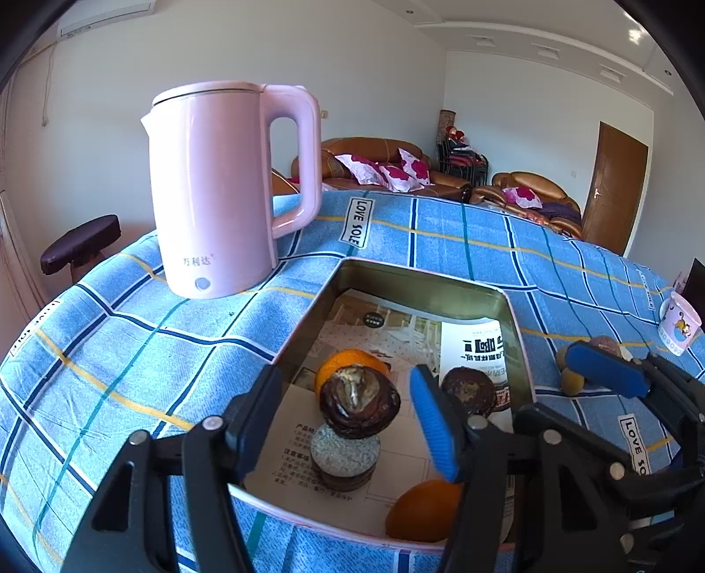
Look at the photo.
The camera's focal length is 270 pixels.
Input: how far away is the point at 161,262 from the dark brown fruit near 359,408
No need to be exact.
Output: 316 millimetres
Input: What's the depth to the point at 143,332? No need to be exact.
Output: 201 millimetres
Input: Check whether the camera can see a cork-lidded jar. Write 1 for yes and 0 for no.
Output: 0
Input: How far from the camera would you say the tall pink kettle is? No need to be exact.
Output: 220 millimetres
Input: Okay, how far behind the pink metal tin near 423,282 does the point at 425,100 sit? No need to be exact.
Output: 2823 millimetres
